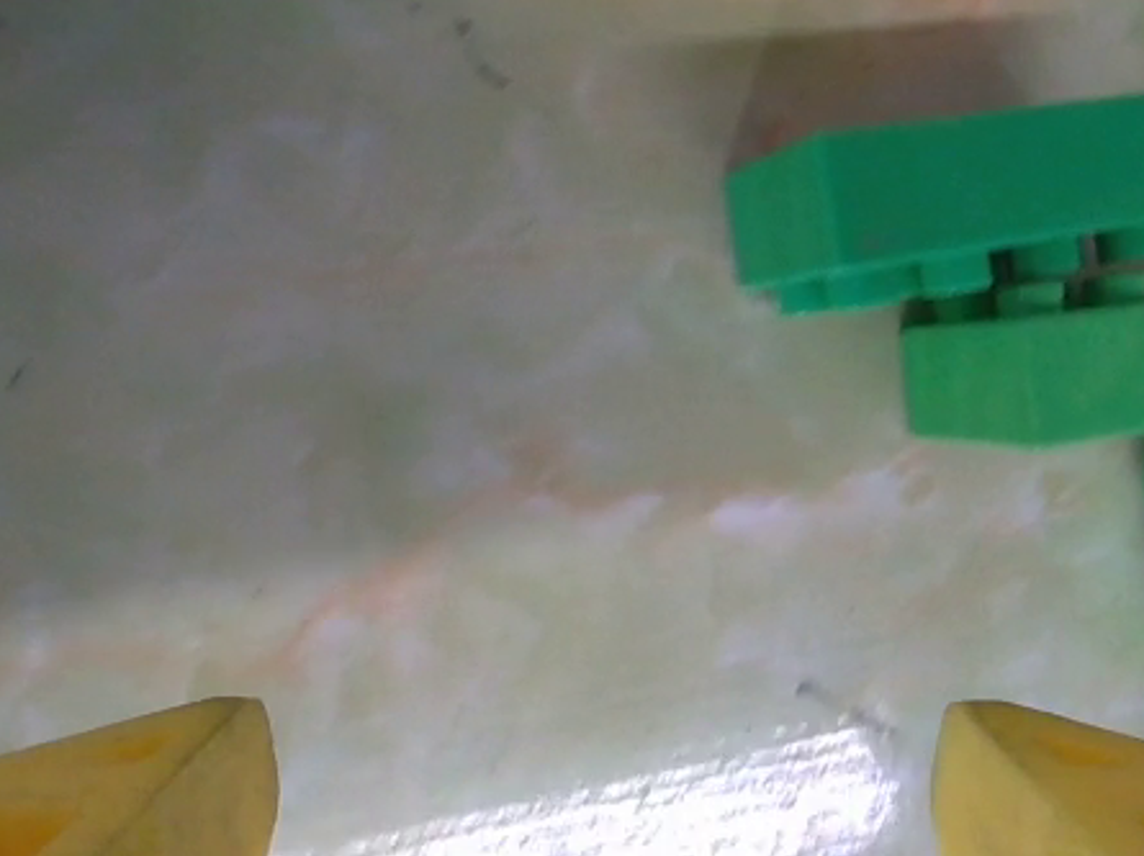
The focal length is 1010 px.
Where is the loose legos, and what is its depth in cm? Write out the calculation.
Location: (965, 194)
Opposite edges: (954, 119), (976, 290)
Size in pixels = sqrt((976 - 954)^2 + (290 - 119)^2) = 172 px
Physical size: about 2.4 cm
Depth = focal length * physical size / size in pixels = 1010 * 2.4 / 172 = 14.1 cm
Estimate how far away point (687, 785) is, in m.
0.161
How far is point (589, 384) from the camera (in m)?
0.157
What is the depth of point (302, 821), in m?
0.145
